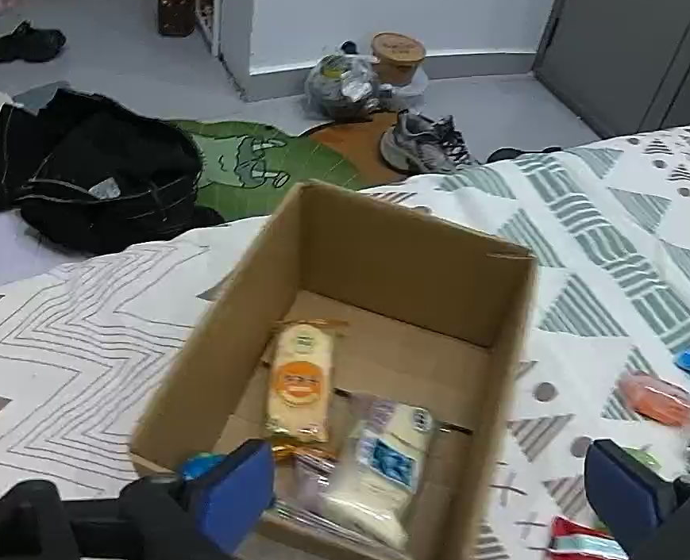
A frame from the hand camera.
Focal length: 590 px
patterned bedspread visible? (yes/no) Yes.
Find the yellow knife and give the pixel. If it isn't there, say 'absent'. absent
What distance separates the open brown cardboard box at [358, 350] from the camera in centimetres? Use a full sentence. If it isn't there, say 'absent'. The open brown cardboard box at [358, 350] appears at a camera distance of 39 cm.
